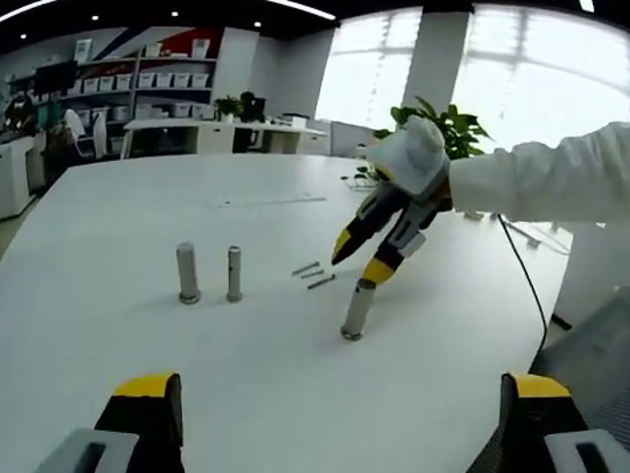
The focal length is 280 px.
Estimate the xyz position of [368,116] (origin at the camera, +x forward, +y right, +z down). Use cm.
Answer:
(343.5, 68.5, -159.9)

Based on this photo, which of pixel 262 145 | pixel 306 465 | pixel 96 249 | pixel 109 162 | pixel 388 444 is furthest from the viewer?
pixel 262 145

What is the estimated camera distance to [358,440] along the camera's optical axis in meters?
0.171

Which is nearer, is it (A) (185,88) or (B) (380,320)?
(B) (380,320)

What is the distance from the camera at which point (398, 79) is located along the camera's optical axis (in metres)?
2.962

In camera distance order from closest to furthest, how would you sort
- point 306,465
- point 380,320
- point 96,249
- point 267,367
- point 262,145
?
point 306,465 < point 267,367 < point 380,320 < point 96,249 < point 262,145

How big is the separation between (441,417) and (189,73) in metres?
5.648

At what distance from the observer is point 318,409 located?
0.194 metres

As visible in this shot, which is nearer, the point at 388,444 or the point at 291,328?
the point at 388,444

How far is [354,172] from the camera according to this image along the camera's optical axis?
114.6 centimetres

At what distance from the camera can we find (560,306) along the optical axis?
5.314 ft

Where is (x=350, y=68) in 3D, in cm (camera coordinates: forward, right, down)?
(360.9, 47.2, -249.7)

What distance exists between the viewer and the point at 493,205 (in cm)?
27.4

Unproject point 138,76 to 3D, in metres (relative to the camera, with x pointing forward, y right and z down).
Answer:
(3.628, -3.125, -2.842)

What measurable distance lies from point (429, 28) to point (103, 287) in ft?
11.580

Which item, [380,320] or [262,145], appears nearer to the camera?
[380,320]

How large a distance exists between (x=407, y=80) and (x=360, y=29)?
1.494 m

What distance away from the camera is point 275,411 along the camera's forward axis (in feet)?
0.616

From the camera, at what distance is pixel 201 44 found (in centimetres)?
400.0

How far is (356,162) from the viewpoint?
4.666 ft

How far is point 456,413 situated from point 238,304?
252 millimetres

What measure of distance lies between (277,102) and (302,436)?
5.971m

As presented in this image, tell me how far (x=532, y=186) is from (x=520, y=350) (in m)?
0.215
